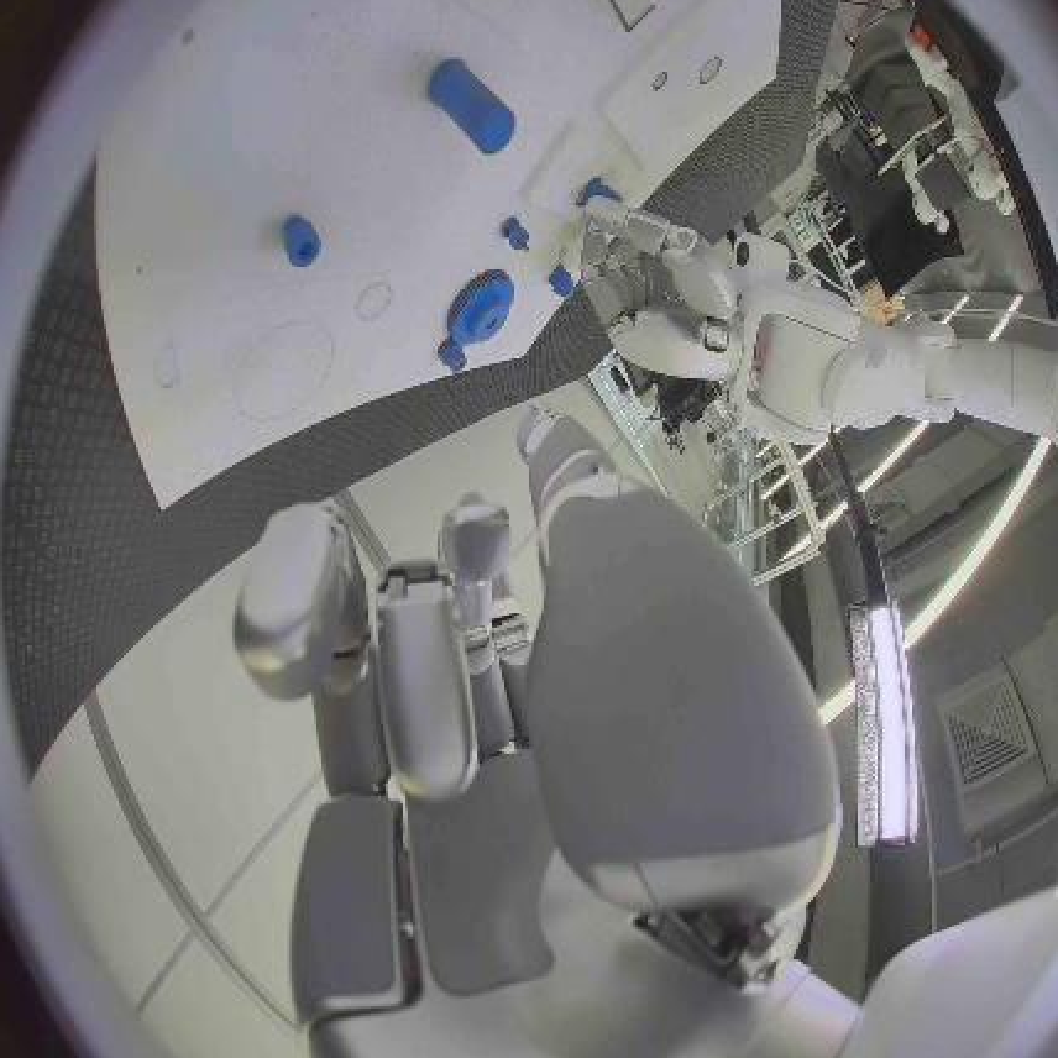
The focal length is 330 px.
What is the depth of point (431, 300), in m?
0.20
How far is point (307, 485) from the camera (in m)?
0.25
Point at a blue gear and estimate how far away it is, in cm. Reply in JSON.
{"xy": [483, 305], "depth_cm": 23.2}
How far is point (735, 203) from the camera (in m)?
0.40
